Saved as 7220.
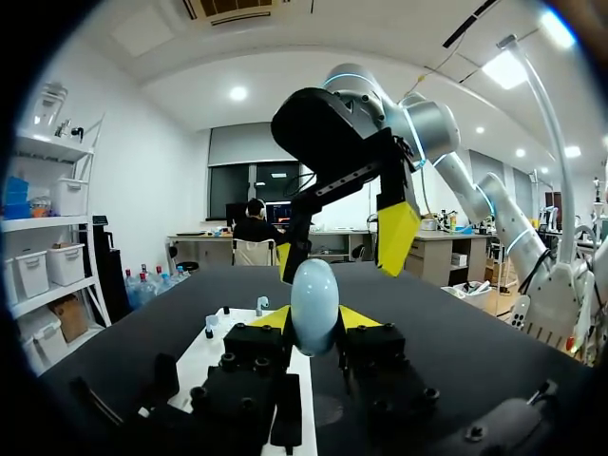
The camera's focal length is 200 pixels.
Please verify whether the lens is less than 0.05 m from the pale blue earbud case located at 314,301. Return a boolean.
false
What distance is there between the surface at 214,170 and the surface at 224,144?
Close to 0.47 m.
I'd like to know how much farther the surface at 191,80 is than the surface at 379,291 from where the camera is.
The surface at 191,80 is farther by 0.96 m.
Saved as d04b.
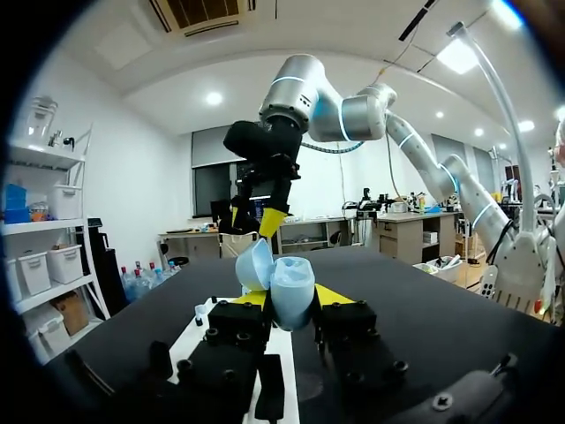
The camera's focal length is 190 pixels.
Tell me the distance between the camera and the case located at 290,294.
0.09 m from the camera.
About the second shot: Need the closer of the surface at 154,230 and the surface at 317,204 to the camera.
The surface at 154,230 is the nearer one.
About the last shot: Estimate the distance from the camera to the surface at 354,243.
Somewhere near 2.45 m.
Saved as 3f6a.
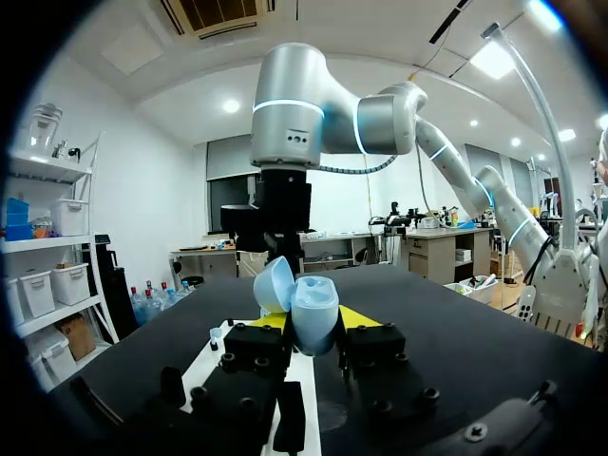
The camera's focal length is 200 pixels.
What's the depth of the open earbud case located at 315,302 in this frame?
The open earbud case located at 315,302 sits about 0.10 m away.
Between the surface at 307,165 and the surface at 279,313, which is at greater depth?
The surface at 307,165 is deeper.
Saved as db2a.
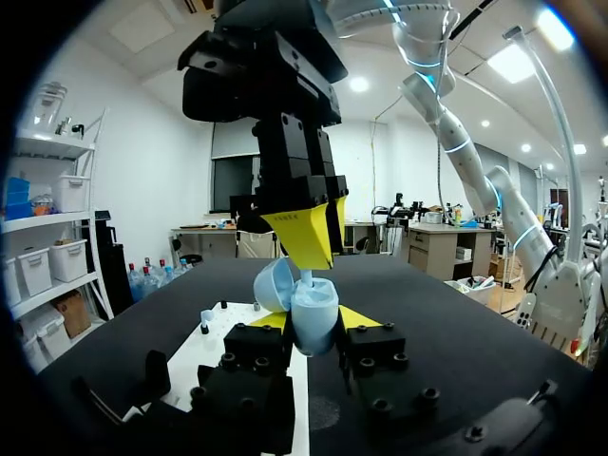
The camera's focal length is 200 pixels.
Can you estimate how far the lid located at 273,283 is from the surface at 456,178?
Roughly 3.64 m in a straight line.
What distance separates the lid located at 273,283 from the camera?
0.10 m, roughly.
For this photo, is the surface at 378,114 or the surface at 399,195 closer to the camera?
That's the surface at 399,195.
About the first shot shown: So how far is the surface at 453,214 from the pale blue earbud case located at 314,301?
My estimate is 2.68 m.
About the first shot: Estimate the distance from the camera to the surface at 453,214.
Looks like 2.08 m.
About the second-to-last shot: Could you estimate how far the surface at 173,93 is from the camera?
Somewhere near 1.34 m.
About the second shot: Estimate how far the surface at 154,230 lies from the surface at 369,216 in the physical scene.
They're about 2.84 m apart.
